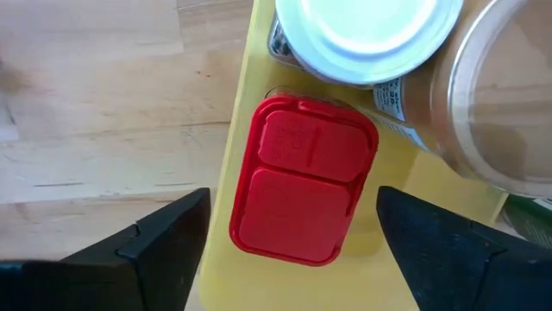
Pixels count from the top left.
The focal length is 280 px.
If the camera may only move in a straight line, which of the red block at (x=304, y=192) or the white-lidded jar is the shorter trip to bump? Return JSON.
=> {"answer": "the white-lidded jar"}
If the picture were mirrored top-to-bottom, would the red block at (x=304, y=192) then sit nearer the top edge than the white-lidded jar? Return JSON.
=> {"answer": "yes"}
If the red block at (x=304, y=192) and the white-lidded jar were slid sideways until both sat on one line of sight from the camera, which would be hidden behind the other, the white-lidded jar or the red block at (x=304, y=192)? Return JSON.
=> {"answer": "the red block"}
Does the white-lidded jar fall inside the right half of the frame? Return JSON.
=> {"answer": "yes"}
Which side of the photo is the white-lidded jar not on, left or right? Return JSON.
=> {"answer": "left"}
